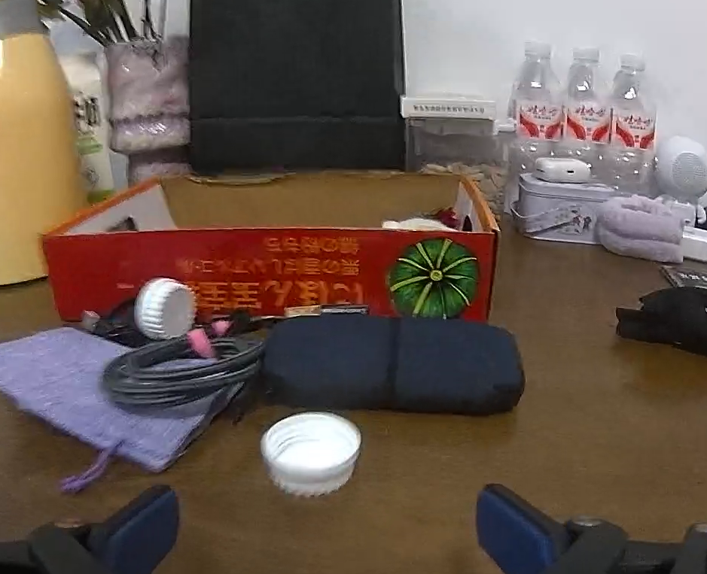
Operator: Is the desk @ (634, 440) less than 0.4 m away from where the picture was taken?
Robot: yes
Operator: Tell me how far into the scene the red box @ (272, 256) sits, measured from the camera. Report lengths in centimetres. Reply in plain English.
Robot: The estimated depth of the red box @ (272, 256) from the camera is 36 cm.
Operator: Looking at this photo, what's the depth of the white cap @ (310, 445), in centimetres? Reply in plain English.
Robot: In camera coordinates, the white cap @ (310, 445) has a depth of 23 cm.
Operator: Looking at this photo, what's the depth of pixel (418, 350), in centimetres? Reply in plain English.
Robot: The distance between the lens and pixel (418, 350) is 29 cm.
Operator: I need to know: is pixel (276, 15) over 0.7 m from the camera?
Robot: no
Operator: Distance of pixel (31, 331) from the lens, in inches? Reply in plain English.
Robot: In camera coordinates, pixel (31, 331) has a depth of 15 in.
